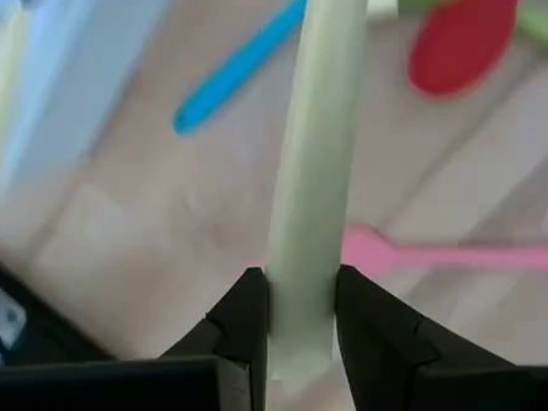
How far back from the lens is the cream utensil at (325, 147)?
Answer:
3.7 inches.
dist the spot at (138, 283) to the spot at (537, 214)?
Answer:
11.1 inches.
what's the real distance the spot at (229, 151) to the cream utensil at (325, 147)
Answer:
7.4 inches.
